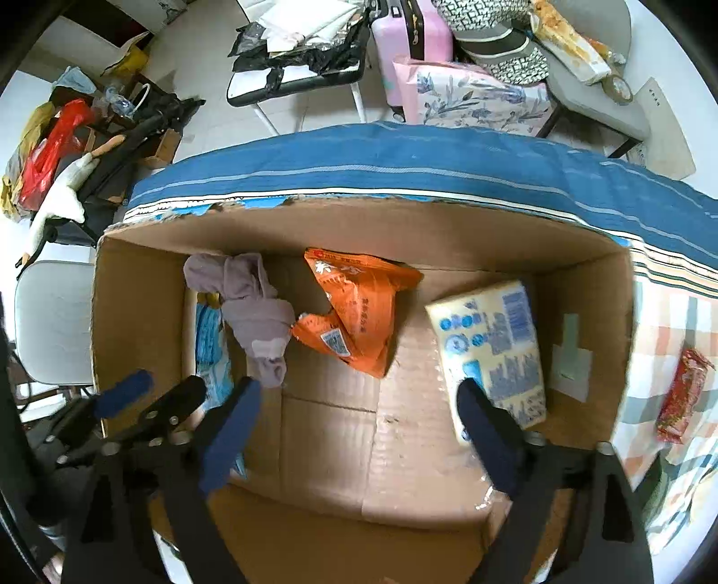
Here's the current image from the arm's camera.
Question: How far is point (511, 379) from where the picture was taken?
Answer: 14.1 centimetres.

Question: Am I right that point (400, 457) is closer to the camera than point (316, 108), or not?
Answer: Yes.

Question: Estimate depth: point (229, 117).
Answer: 111.0 centimetres.

